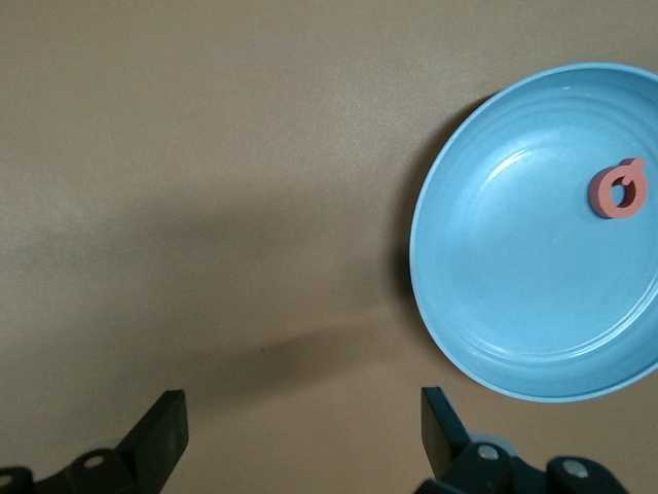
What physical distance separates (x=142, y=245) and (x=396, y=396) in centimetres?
18.7

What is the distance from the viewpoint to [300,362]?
0.25 m

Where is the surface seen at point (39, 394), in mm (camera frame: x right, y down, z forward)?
(-182, 91, 246)

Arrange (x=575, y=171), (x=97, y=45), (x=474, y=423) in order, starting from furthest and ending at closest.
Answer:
(x=474, y=423) > (x=575, y=171) > (x=97, y=45)

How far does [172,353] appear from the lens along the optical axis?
0.812ft

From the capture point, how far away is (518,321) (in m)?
0.25

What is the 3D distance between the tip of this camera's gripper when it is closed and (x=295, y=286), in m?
0.09

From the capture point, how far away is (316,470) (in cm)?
26.8

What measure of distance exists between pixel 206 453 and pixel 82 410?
0.270 ft

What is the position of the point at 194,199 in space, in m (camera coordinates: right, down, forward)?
(-0.080, -0.029, 0.234)

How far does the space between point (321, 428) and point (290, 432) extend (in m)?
0.02

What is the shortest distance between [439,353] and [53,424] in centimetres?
25.0

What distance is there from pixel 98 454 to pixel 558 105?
26.9 cm

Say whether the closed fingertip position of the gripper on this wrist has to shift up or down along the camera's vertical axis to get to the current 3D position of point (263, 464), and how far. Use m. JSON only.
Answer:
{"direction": "down", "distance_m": 0.085}

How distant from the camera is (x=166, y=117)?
22.5 cm

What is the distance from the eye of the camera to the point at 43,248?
23.2cm

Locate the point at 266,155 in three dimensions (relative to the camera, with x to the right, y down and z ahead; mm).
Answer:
(-38, -54, 233)

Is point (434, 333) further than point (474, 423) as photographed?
No

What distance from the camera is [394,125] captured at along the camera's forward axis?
23.4 cm

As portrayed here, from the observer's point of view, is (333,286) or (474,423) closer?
(333,286)

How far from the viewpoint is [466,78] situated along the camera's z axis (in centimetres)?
23.3

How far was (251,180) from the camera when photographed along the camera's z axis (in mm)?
234

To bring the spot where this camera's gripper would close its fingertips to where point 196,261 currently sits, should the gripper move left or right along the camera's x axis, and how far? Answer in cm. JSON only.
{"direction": "left", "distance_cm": 7.0}

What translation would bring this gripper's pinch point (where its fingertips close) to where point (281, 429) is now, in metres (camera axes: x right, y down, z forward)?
(-0.022, 0.060, 0.097)

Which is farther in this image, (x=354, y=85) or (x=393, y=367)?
(x=393, y=367)

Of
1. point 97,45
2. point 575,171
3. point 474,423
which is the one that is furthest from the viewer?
point 474,423

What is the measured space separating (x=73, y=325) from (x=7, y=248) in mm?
58
